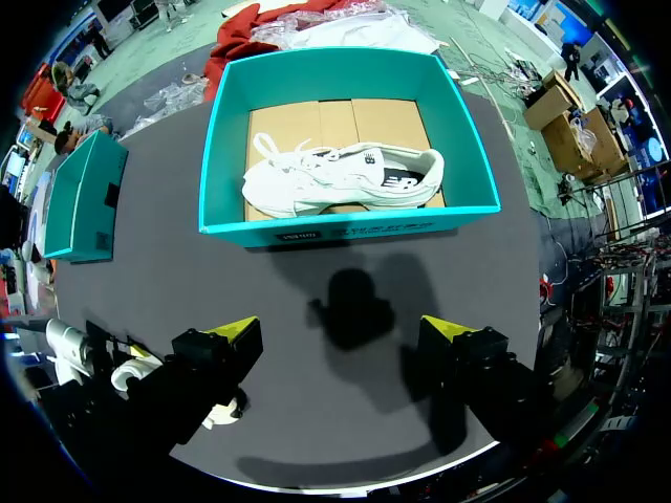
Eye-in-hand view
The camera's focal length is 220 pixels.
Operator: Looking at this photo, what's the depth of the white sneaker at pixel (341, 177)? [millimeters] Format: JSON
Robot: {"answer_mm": 257}
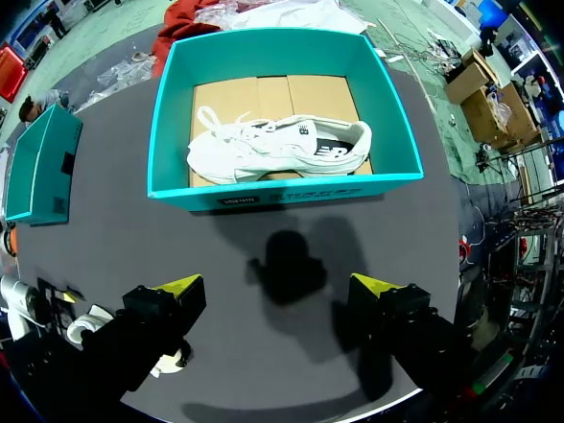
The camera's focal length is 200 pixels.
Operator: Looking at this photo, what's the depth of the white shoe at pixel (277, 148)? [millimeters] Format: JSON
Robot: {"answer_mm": 254}
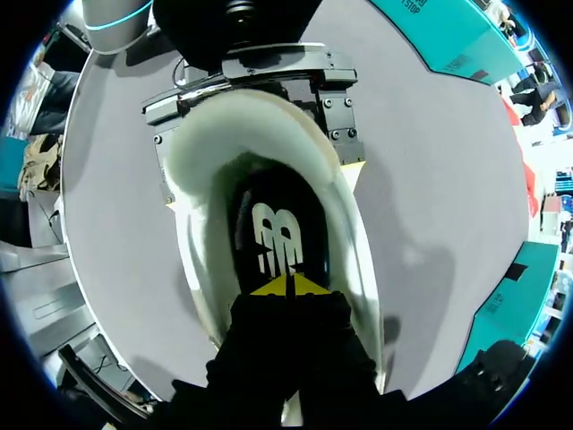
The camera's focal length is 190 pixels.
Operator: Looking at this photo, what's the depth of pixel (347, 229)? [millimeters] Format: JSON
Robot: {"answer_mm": 67}
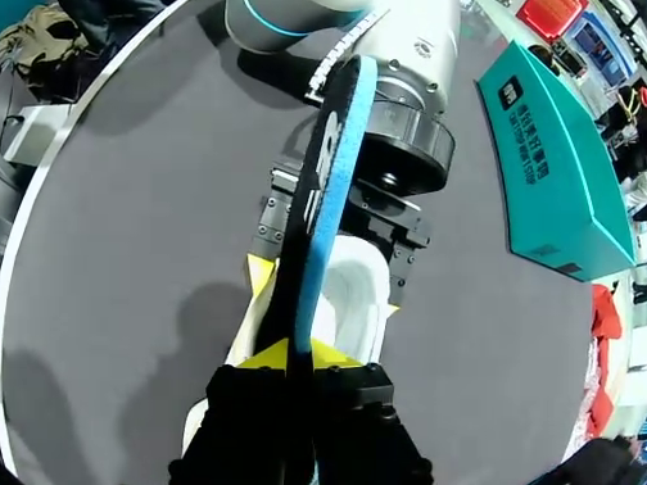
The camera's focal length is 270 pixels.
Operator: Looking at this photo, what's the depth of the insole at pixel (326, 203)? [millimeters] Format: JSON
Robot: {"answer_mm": 97}
